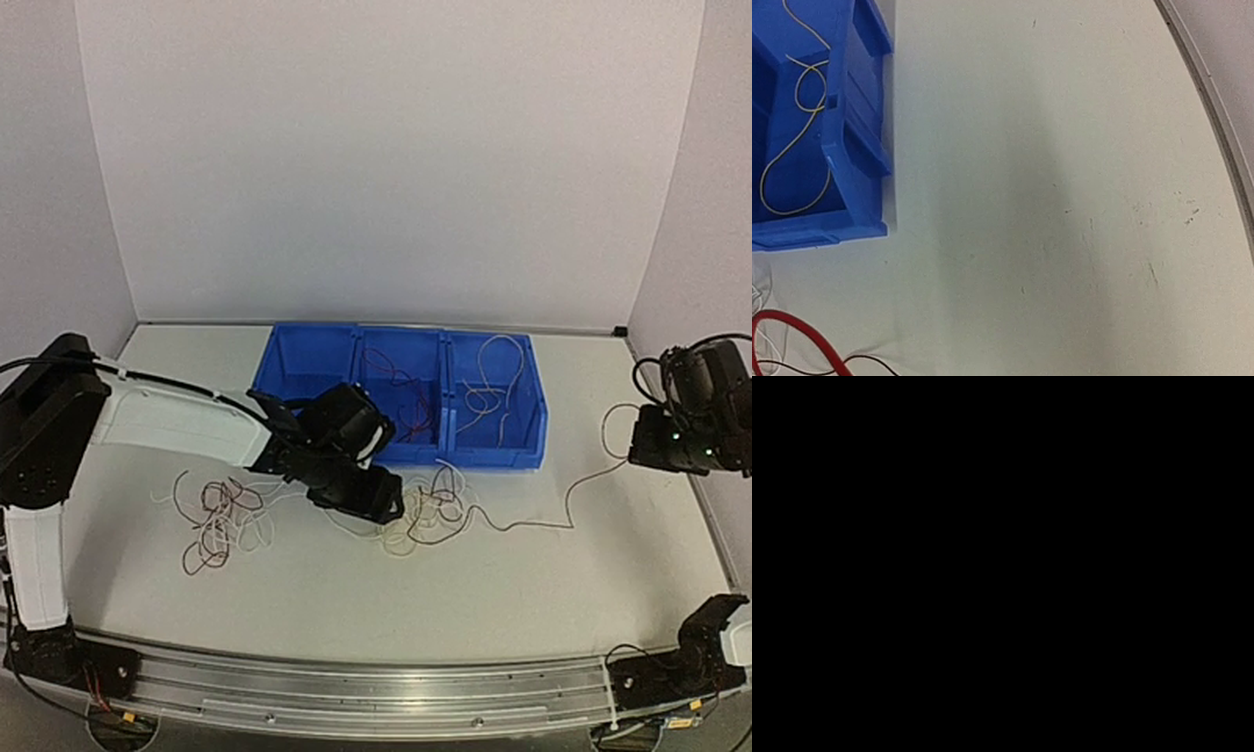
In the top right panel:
Looking through the camera, the three-part blue bin near (779, 129) is about 36 cm away.
From where the picture was taken, the surface at (758, 122) is about 34 cm away.
As far as I can tell, the surface at (871, 270) is 30 cm from the camera.
The range from the camera to the surface at (1118, 167) is 32 cm.
Looking through the camera, the surface at (885, 339) is about 28 cm away.
